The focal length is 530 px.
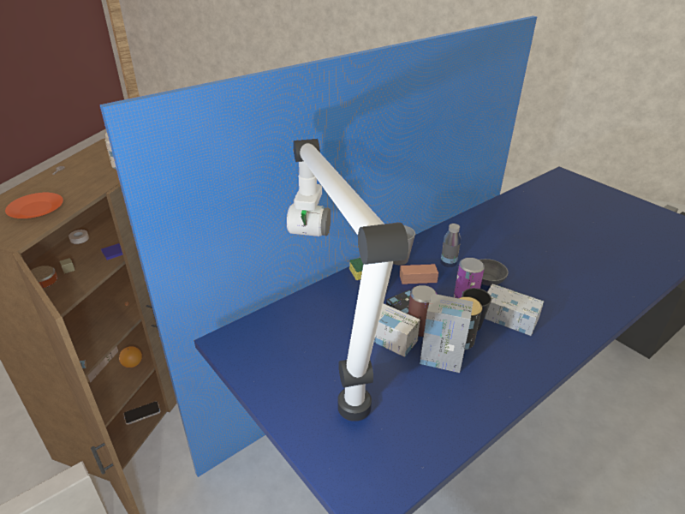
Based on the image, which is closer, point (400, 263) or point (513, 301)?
point (513, 301)

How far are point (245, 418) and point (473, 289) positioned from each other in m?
1.118

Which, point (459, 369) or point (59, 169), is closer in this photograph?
point (459, 369)

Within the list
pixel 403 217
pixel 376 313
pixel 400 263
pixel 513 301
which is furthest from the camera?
pixel 403 217

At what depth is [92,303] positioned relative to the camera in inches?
79.41

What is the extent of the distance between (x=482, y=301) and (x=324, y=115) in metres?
0.720

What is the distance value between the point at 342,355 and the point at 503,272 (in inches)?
22.31

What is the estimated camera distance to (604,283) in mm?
1543

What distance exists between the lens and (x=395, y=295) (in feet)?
4.742

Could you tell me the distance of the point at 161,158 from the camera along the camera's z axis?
4.348 feet

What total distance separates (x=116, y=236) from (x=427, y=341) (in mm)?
1259

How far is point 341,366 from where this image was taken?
3.563ft

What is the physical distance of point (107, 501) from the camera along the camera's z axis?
193.7 cm

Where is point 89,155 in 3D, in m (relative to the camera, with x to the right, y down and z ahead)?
(-0.894, -0.358, 1.865)

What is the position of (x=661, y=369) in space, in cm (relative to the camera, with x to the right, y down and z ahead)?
(150.8, 53.2, 249.7)

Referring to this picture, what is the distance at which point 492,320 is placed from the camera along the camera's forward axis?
4.603ft

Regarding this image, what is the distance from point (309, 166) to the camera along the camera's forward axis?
3.986ft

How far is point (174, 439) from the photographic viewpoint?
7.063 feet

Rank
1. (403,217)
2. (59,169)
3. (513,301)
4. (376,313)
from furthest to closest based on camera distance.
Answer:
(403,217)
(59,169)
(513,301)
(376,313)

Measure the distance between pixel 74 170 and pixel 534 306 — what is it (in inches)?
59.62

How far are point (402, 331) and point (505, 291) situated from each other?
0.338 meters

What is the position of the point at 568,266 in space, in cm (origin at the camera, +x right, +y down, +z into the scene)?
(69.1, 3.0, 161.0)

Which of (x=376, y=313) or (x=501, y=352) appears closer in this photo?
(x=376, y=313)
